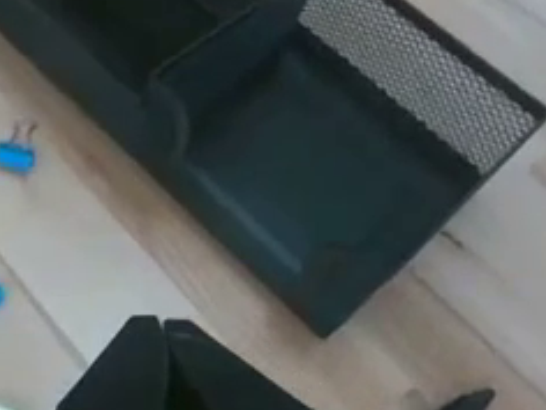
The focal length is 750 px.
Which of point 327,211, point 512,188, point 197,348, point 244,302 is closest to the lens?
point 197,348

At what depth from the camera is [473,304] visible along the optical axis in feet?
1.016

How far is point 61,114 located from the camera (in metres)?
0.298

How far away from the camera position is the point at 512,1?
1.313 feet

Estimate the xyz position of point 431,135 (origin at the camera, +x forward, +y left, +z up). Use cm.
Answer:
(32.9, -6.2, 2.8)

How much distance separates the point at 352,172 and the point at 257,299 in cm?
7.0

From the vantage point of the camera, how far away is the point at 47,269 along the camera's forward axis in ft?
0.867

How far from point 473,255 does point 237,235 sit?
9.6 centimetres

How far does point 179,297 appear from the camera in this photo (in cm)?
27.5

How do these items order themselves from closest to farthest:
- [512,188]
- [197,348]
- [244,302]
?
1. [197,348]
2. [244,302]
3. [512,188]

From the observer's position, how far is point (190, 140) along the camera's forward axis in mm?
306

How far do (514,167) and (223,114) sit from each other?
126 millimetres

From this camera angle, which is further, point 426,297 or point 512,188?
point 512,188

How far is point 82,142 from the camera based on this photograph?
0.964 ft

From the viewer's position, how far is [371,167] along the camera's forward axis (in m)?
0.324

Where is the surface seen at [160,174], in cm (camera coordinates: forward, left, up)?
(29.1, 4.4, 1.2)

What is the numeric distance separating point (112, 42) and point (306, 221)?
0.113m

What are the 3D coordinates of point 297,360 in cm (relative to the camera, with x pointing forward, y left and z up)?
(27.7, -0.8, -5.5)

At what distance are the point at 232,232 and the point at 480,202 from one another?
0.357 feet

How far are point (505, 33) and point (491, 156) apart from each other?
98 millimetres

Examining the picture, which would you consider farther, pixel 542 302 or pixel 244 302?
pixel 542 302

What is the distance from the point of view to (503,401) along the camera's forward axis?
0.293 meters

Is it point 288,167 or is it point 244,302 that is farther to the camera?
point 288,167
